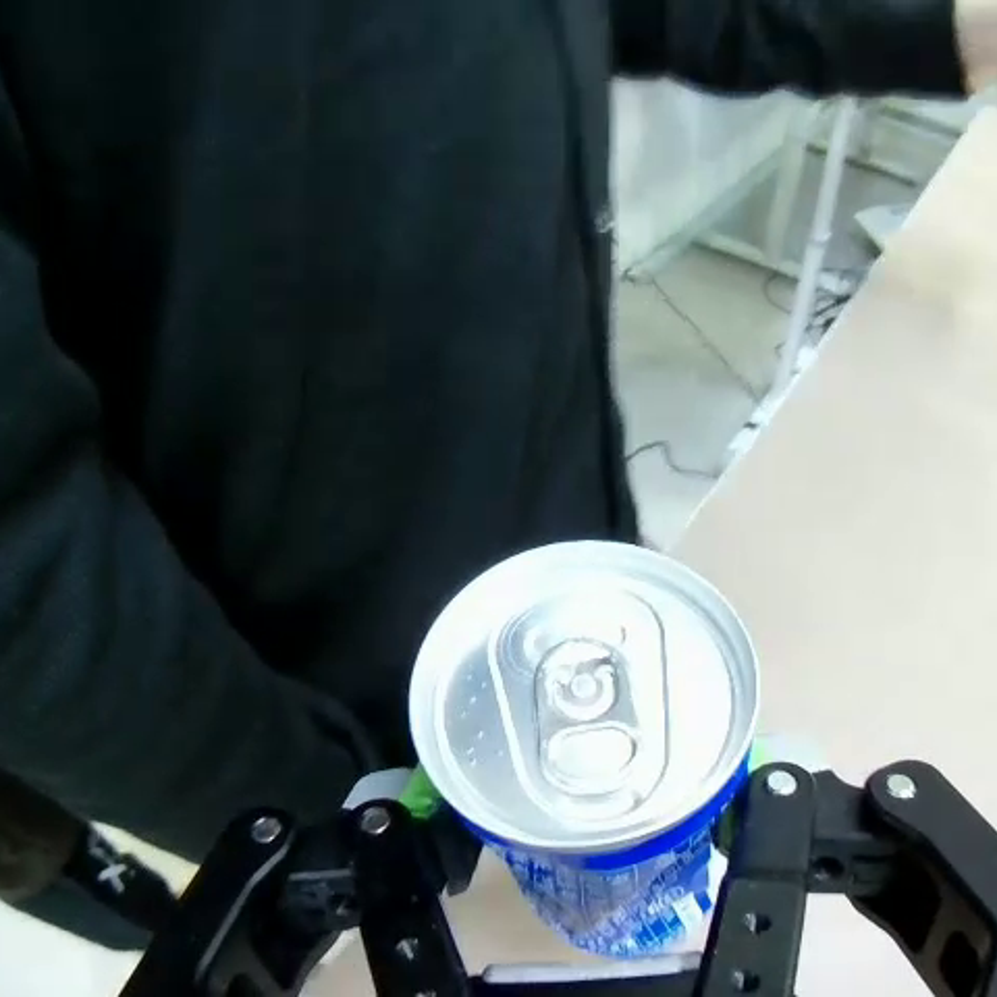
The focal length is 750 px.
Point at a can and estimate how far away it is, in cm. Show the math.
Pixel: (586, 680)
Edges: (409, 695), (740, 783)
Size in pixels = sqrt((740 - 409)^2 + (783 - 695)^2) = 342 px
Actual size: about 5.0 cm
Distance = focal length * actual size / size in pixels = 750 * 5.0 / 342 = 11.0 cm
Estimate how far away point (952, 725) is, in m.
0.251
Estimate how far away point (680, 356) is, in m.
1.769
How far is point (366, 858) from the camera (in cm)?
9.4
